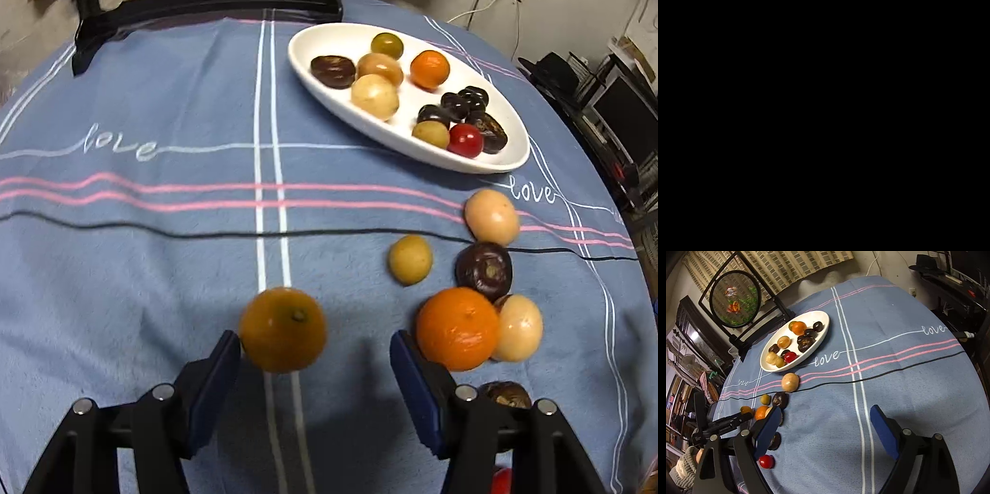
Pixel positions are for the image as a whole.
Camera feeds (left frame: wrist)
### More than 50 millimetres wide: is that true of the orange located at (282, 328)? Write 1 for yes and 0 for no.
0

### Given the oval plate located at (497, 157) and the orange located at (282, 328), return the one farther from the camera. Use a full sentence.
Seen from the camera, of the oval plate located at (497, 157) and the orange located at (282, 328) the further one is the oval plate.

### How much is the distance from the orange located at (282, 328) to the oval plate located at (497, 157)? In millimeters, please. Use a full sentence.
The distance separating the orange located at (282, 328) and the oval plate located at (497, 157) is roughly 247 millimetres.

